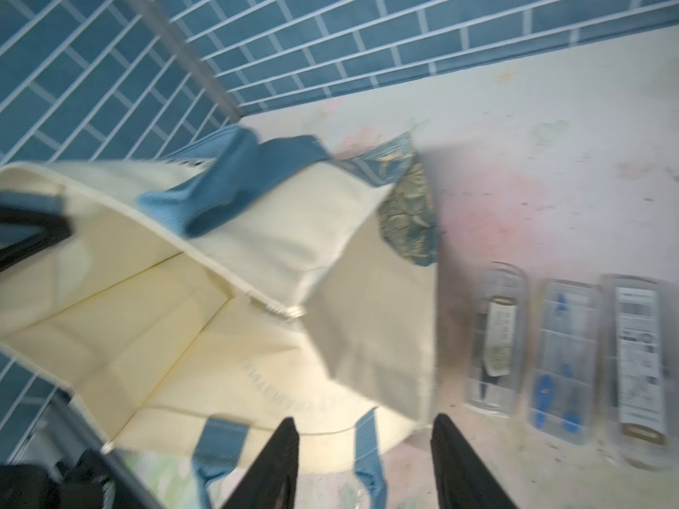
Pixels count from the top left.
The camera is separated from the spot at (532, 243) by 0.30 m.
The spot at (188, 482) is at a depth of 0.36 m.
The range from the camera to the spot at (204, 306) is 0.38 m.
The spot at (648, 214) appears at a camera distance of 0.26 m.
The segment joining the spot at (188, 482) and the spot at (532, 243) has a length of 0.49 m.
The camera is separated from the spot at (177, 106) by 0.72 m.
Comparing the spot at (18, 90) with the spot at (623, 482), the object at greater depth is the spot at (18, 90).
